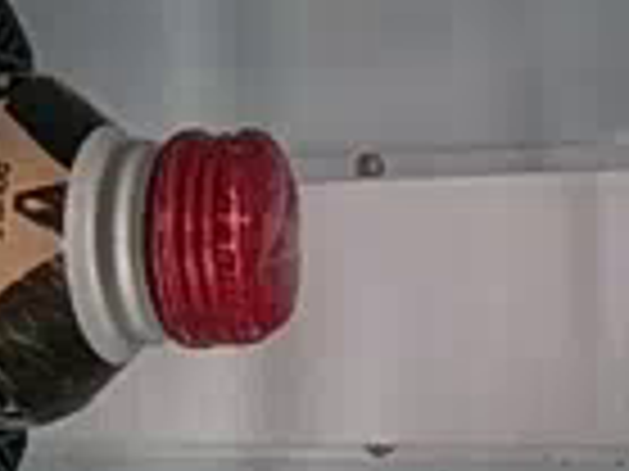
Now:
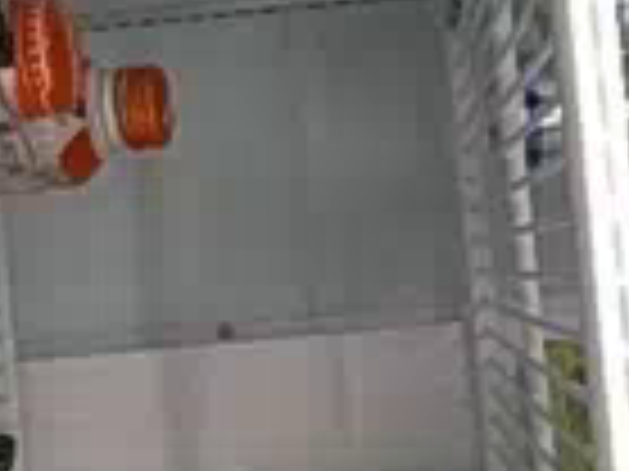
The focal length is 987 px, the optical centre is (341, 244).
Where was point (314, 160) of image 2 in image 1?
out of view
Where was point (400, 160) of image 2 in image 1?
out of view
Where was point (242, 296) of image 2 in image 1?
[402, 94]
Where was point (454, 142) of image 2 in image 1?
out of view
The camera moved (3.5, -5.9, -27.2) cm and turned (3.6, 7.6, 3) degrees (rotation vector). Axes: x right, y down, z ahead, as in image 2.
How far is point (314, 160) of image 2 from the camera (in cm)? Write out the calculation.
In image 1: out of view, so can't triangulate
Depth by eye ~ 58.6 cm
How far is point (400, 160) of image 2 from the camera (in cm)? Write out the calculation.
In image 1: out of view, so can't triangulate
Depth by eye ~ 58.3 cm
